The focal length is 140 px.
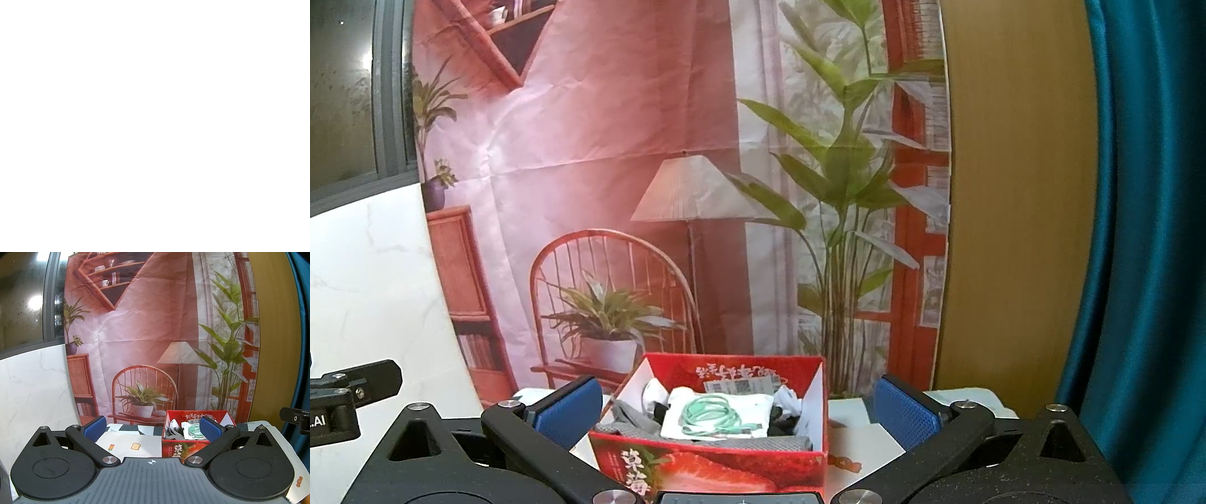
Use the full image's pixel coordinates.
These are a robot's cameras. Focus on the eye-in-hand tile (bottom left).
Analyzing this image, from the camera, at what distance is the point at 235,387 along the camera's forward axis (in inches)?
29.07

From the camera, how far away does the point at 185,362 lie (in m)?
0.743

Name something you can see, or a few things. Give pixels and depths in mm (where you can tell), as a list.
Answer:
- tabletop covering (133, 441): 639 mm
- white marbled wall (34, 391): 804 mm
- dark window (25, 300)

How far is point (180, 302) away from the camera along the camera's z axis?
2.096 feet

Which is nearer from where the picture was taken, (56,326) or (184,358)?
(184,358)

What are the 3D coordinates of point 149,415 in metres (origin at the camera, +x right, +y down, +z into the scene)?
(-0.015, 0.202, 0.875)

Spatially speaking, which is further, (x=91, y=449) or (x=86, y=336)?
(x=86, y=336)

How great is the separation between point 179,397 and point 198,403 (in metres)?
0.121

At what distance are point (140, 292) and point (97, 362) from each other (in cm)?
46.7

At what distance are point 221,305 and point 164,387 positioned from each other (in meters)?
0.549

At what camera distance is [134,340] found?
73.9 cm

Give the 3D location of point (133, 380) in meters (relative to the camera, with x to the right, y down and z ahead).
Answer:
(-0.106, -0.006, 0.818)

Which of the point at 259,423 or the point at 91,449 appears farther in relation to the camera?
the point at 259,423

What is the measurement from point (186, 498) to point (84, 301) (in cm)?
92.2

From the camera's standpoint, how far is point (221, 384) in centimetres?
74.9

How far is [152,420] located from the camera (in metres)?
0.885

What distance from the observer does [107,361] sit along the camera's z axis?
80.1 cm

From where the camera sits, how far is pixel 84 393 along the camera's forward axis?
35.25 inches
